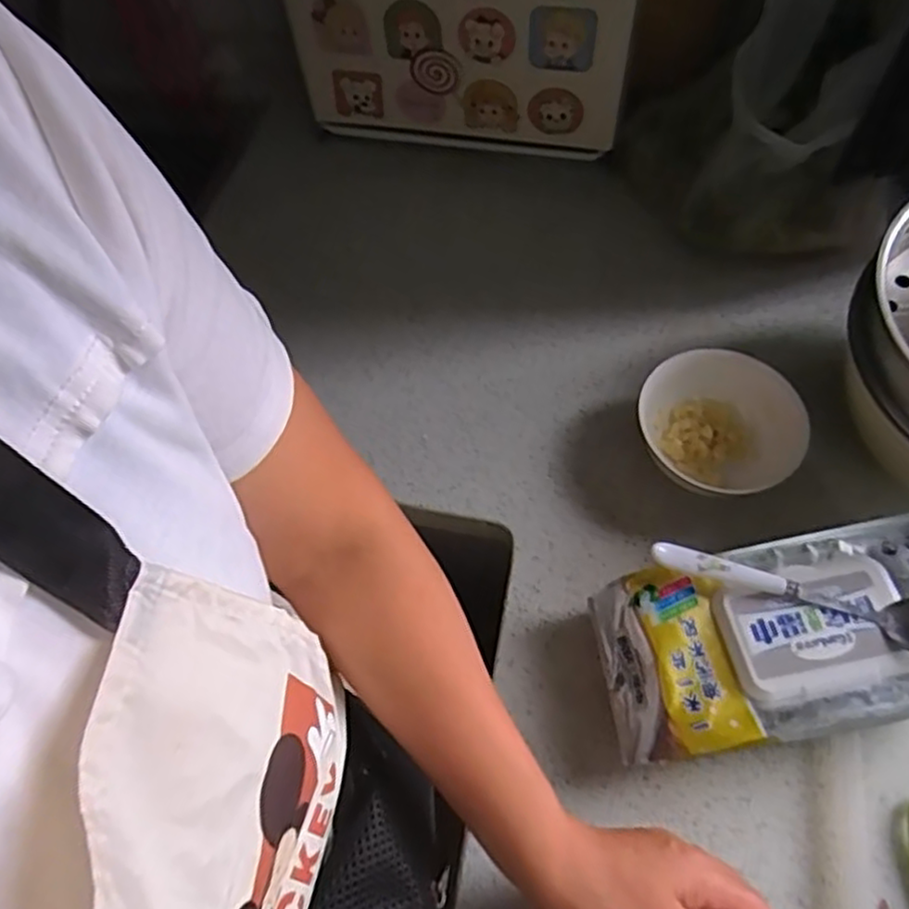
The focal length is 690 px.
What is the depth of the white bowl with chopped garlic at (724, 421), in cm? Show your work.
Opposite edges: (637, 419), (809, 420)
True size ≈ 14.2 cm
Apparent size = √((809 - 637)² + (420 - 419)²) = 172 px
Distance from the camera = focal length · true size / apparent size = 690 · 14.2 / 172 = 57.0 cm
